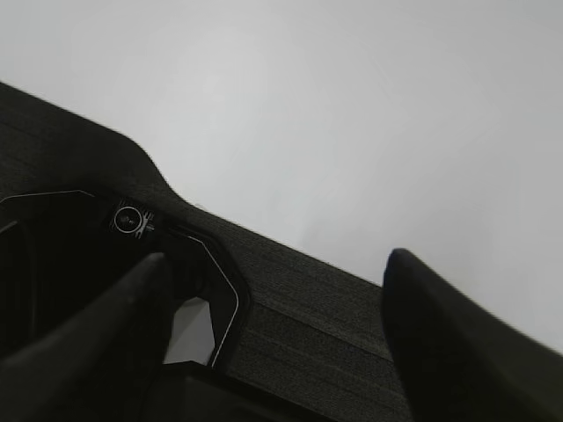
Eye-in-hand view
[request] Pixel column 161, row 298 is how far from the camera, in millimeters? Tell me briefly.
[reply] Along the camera's viewing axis, pixel column 161, row 298 is 110 millimeters out.
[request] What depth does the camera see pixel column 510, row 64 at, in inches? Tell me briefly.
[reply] Pixel column 510, row 64 appears at a camera distance of 11.0 inches.
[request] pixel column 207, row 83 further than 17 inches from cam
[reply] no
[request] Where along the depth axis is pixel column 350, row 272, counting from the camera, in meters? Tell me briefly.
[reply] Looking through the camera, pixel column 350, row 272 is about 0.271 meters away.
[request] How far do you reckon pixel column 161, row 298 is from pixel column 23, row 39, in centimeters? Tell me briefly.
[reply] The distance of pixel column 161, row 298 from pixel column 23, row 39 is about 24.8 centimeters.
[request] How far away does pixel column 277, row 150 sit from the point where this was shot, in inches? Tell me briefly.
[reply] The distance between the lens and pixel column 277, row 150 is 10.8 inches.
